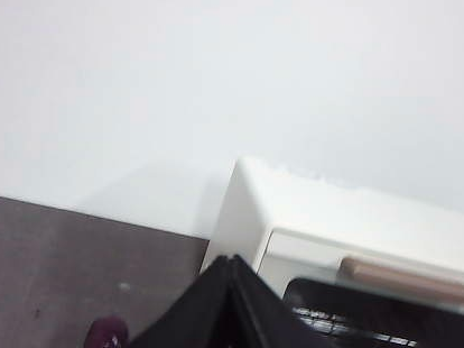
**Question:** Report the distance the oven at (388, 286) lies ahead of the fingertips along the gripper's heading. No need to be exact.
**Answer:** 29 centimetres

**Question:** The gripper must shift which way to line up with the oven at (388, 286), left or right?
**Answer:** right

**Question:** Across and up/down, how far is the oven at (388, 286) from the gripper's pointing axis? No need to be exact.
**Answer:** 14 centimetres to the right; 19 centimetres down

